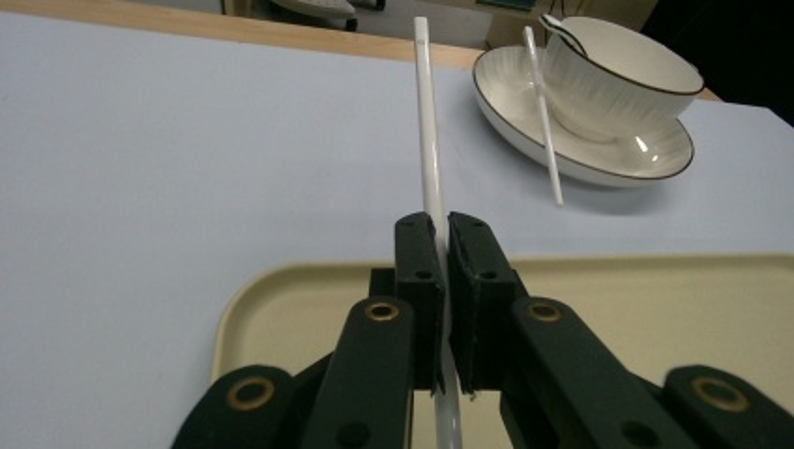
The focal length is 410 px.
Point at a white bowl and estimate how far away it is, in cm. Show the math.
Pixel: (620, 88)
Opposite edges: (545, 52), (676, 117)
Size in the image = sqrt((676 - 545)**2 + (117 - 52)**2) = 146 px
Physical size ~ 10.2 cm
Distance from the camera = focal length * physical size / size in the image = 410 * 10.2 / 146 = 28.6 cm
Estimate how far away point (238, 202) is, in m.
0.221
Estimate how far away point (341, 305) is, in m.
0.188
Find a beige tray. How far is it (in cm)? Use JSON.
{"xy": [699, 309], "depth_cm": 23.4}
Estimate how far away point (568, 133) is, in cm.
32.6
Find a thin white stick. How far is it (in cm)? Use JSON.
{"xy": [542, 98], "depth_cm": 29.4}
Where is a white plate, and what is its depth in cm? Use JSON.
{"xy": [624, 163], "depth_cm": 31.6}
